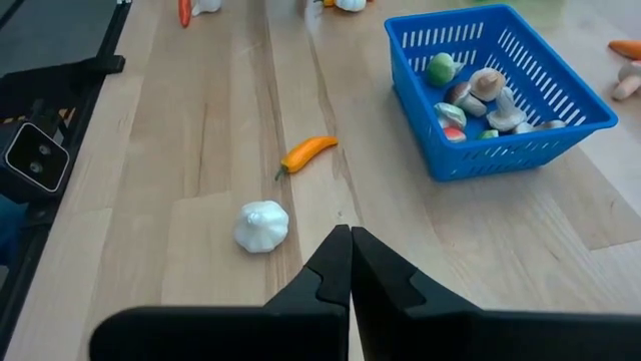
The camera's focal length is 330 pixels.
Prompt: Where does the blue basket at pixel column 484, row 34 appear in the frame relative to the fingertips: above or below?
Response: In the frame, the blue basket at pixel column 484, row 34 is above the fingertips.

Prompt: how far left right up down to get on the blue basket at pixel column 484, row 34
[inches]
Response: That's 5.4 in to the right and 3.1 in up.

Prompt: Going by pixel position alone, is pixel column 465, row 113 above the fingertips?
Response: Yes.

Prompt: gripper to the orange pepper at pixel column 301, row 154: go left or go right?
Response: Left, that's it.

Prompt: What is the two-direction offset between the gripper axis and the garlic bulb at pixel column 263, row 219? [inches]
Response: The alignment correction needed for the garlic bulb at pixel column 263, row 219 in the gripper's own frame is 1.9 in to the left and 1.5 in down.

